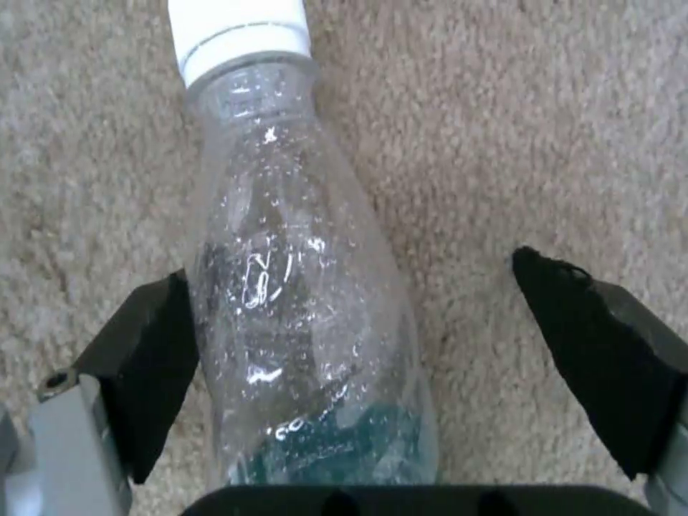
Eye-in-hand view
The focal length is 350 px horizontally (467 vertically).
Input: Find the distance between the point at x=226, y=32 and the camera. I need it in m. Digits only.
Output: 0.089
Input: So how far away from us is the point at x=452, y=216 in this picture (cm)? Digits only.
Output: 12.2
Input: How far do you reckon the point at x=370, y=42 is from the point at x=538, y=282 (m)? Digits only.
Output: 0.080
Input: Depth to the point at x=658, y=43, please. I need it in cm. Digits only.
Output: 11.9
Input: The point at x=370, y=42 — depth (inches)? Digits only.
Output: 4.6
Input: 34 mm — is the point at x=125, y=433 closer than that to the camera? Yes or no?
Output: no
